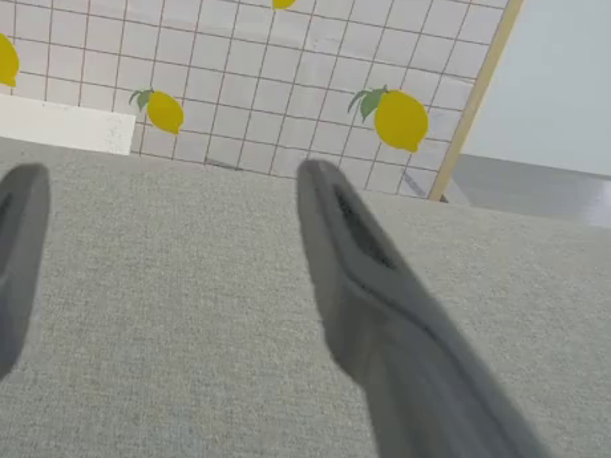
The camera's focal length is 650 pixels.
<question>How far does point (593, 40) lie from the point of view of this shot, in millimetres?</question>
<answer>1163</answer>
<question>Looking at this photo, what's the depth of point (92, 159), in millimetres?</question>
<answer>404</answer>
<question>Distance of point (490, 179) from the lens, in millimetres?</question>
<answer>1301</answer>
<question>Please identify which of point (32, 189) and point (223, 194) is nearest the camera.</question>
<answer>point (32, 189)</answer>
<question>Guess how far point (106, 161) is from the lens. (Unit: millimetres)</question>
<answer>406</answer>
